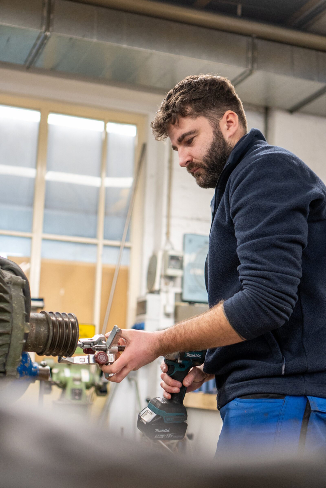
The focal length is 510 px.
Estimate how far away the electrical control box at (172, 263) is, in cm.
428.1
